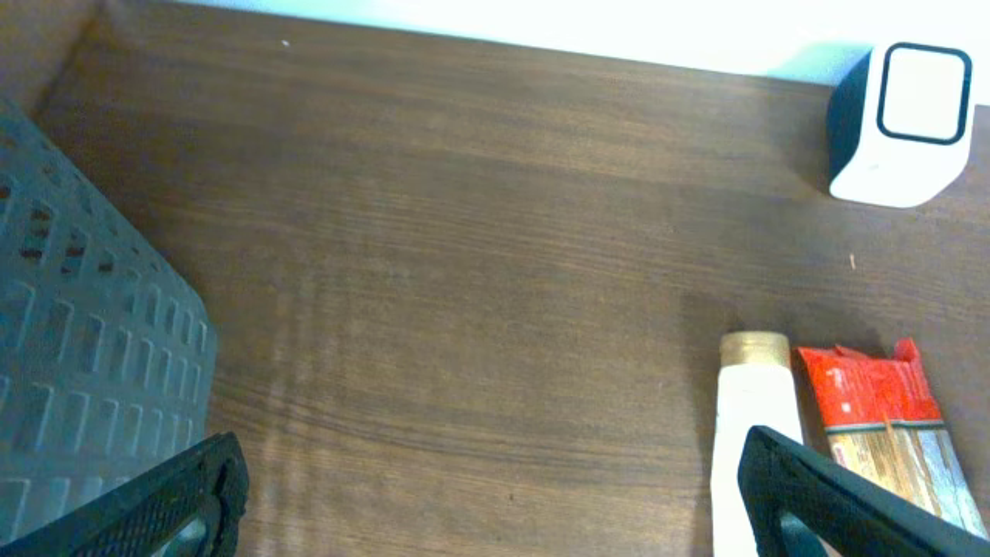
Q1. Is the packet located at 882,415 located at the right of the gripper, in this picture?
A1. Yes

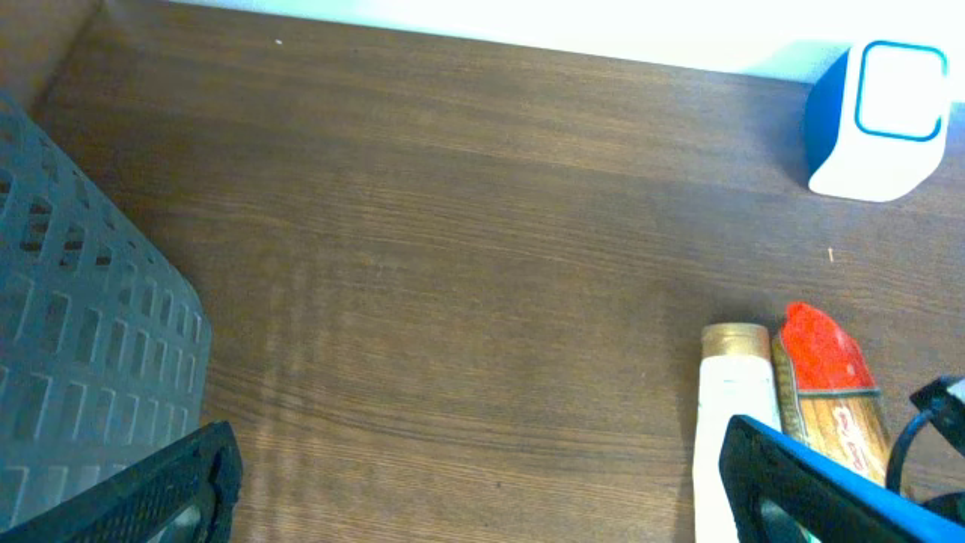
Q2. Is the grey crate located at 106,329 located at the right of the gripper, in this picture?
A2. No

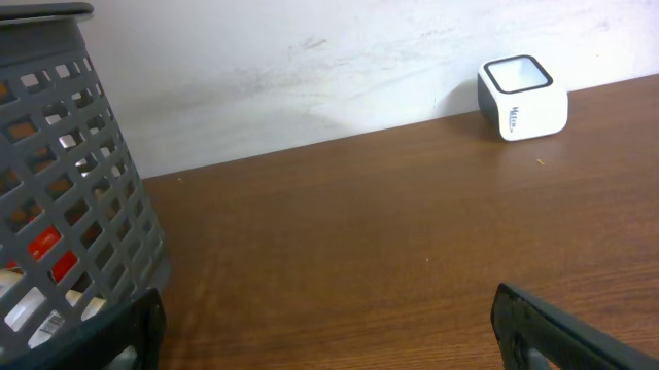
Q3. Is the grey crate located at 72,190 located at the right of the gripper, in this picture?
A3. No

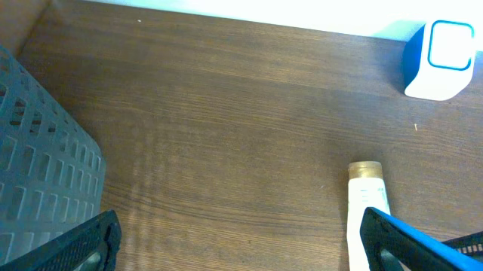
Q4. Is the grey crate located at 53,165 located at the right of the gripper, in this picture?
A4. No

